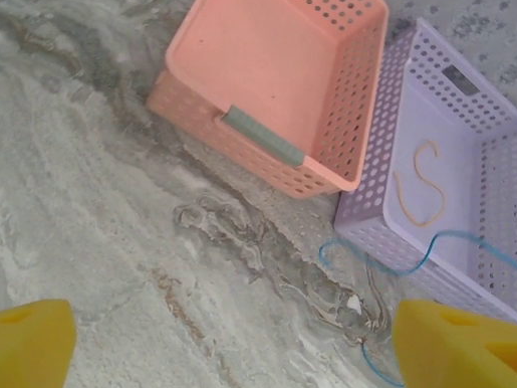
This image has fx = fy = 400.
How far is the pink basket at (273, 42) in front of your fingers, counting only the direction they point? 44.4 centimeters.
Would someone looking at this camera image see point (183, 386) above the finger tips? No.
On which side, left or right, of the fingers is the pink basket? Right.
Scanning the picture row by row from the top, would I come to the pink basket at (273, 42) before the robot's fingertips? Yes.
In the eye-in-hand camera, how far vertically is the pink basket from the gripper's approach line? Up 0.7 centimeters.
